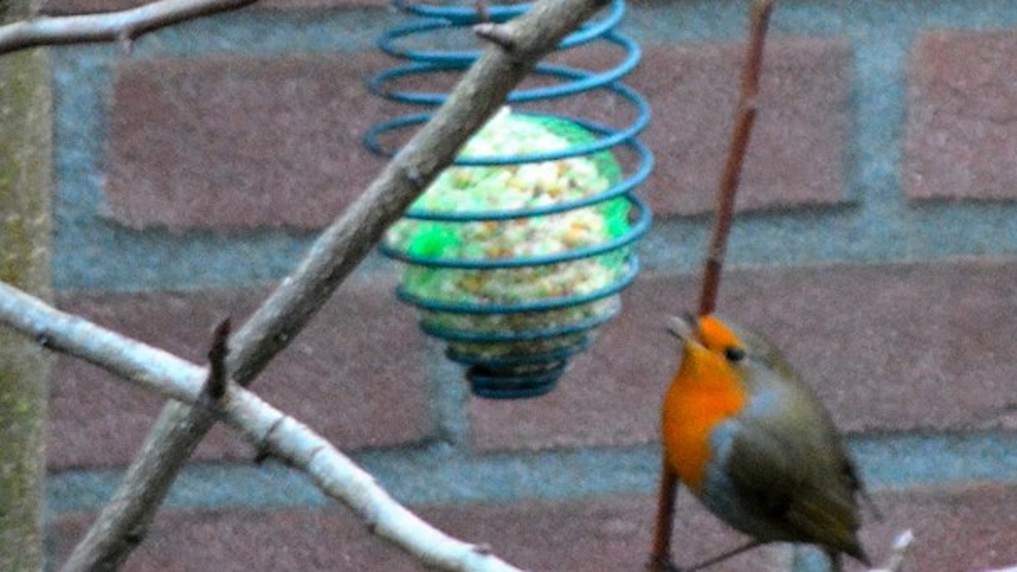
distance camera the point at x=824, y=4 45.0 inches
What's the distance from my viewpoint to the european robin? 43.1 inches
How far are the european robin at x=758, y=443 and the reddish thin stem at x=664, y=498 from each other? 5.4 inches
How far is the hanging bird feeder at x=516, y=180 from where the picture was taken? 40.8 inches
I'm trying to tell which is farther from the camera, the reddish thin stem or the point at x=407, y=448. the point at x=407, y=448
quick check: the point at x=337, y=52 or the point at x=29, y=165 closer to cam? the point at x=29, y=165
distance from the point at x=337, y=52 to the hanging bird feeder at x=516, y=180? 5.0 inches
